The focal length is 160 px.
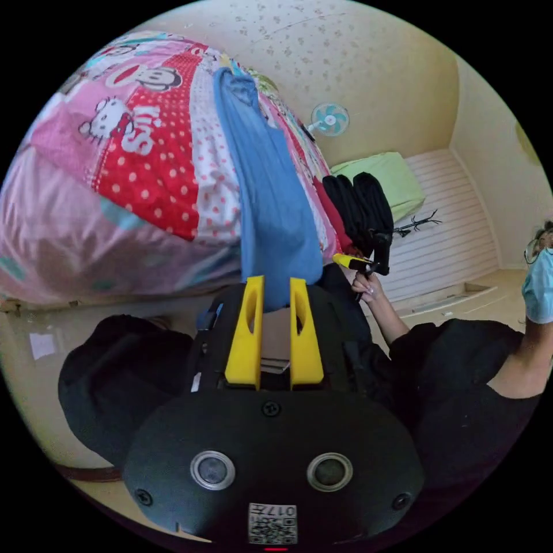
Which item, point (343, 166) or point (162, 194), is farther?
point (343, 166)

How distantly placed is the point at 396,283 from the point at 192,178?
244.2 centimetres

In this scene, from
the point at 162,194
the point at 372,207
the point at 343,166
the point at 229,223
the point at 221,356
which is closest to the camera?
the point at 221,356

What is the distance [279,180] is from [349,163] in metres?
2.092

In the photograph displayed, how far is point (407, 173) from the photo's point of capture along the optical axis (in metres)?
1.318

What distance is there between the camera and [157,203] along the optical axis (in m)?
0.105

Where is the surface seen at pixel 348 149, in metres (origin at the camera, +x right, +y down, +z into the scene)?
(0.814, -1.564, 1.430)

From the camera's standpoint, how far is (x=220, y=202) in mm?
165

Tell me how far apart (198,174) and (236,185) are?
0.179ft

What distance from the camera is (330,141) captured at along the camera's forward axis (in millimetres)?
1318

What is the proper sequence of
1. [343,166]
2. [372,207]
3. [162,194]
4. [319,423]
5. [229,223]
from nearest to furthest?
[319,423]
[162,194]
[229,223]
[372,207]
[343,166]

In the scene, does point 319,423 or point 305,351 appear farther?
point 305,351

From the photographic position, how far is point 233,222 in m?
0.180

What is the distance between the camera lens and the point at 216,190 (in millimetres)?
159

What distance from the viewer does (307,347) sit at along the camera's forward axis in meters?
0.074

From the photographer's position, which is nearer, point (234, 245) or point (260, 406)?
point (260, 406)

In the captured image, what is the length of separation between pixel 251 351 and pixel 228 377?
0.62 inches

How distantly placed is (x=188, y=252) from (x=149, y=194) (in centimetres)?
7.9

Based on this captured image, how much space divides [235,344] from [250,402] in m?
0.031

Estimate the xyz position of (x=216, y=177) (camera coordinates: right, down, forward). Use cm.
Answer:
(-7.2, -11.8, 15.4)

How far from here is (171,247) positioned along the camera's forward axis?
5.68 inches

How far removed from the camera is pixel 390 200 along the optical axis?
1471mm

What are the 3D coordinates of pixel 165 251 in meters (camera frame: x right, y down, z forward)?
(-0.121, -0.032, 0.145)
